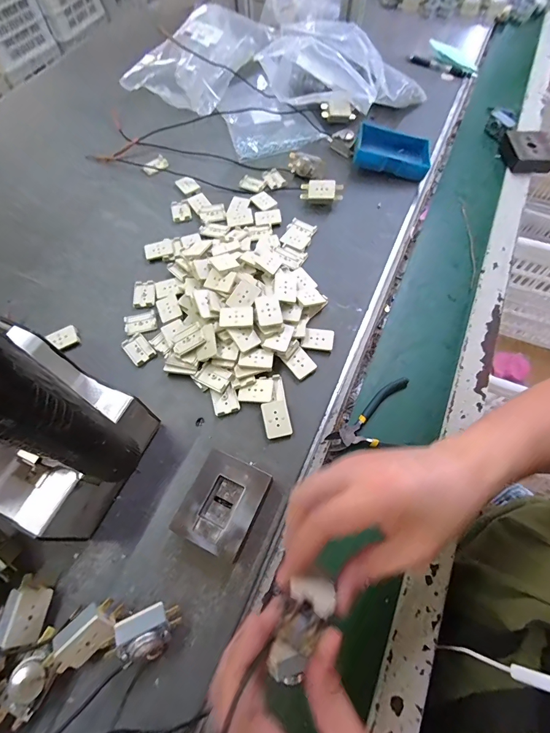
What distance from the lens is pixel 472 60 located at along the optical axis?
2.584 feet

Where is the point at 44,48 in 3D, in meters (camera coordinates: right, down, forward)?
(-1.020, -1.408, 1.551)

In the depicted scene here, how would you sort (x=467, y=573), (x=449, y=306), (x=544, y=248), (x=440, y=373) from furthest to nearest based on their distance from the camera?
(x=544, y=248)
(x=449, y=306)
(x=440, y=373)
(x=467, y=573)

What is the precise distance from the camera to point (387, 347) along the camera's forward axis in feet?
1.52

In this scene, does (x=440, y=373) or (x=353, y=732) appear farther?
(x=440, y=373)

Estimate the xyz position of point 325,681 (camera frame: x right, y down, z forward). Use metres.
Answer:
(0.026, 0.164, 0.183)

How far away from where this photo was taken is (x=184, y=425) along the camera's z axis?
15.00 inches

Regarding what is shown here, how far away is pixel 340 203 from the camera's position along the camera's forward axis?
0.52 meters

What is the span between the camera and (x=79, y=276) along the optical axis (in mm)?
472

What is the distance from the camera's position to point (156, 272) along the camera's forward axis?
0.48 metres

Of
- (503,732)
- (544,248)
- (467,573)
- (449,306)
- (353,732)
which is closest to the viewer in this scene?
(353,732)

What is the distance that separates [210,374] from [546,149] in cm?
67.1

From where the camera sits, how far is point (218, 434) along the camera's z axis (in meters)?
0.38

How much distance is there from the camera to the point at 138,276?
473 millimetres

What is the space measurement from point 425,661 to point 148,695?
9.20 inches

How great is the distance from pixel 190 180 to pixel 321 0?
0.54 meters

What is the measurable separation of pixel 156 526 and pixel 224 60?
75.1 cm

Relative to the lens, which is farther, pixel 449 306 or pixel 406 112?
pixel 406 112

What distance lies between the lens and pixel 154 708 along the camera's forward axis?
0.884ft

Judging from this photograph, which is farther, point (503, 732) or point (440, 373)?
point (440, 373)

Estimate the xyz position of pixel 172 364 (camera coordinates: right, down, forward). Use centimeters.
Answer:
(-11.7, -0.2, 39.7)

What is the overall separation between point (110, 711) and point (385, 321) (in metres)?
0.48

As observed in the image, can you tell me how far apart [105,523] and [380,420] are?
0.31 m
